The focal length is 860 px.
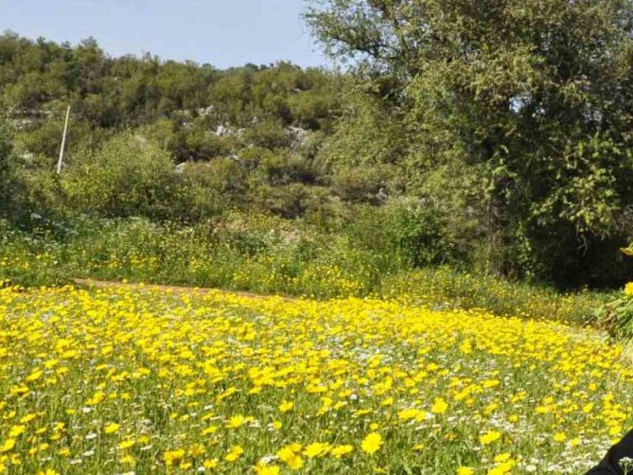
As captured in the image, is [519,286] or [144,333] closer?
[144,333]

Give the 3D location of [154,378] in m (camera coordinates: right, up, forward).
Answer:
(-0.94, -0.83, 5.15)

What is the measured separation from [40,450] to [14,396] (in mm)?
1107

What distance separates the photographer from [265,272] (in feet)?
58.1

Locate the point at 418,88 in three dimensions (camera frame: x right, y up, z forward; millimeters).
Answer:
(2468, 3584, 20662)

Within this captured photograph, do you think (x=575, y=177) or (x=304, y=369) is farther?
(x=575, y=177)

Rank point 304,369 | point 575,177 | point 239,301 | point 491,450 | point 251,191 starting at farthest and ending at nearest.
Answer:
point 251,191 > point 575,177 > point 239,301 > point 304,369 > point 491,450

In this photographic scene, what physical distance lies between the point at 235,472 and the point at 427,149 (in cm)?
1943

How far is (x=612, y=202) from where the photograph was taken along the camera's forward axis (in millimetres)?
20156

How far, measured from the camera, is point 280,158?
4554cm

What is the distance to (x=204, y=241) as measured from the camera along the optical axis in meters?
21.4

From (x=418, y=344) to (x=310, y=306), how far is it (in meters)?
3.92

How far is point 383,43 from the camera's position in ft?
75.0

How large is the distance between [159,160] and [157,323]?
23.3 meters

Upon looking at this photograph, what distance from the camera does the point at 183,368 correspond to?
4.89 m

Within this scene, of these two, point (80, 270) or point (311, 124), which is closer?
point (80, 270)

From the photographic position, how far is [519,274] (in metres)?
22.7

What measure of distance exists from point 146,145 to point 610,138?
17.9 meters

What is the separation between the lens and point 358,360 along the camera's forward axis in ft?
19.2

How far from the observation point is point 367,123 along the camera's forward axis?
2315 centimetres

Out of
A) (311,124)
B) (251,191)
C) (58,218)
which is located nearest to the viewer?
(58,218)

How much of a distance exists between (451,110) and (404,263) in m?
3.94

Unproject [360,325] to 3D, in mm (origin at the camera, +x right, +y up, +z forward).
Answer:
(418, -845, 8176)
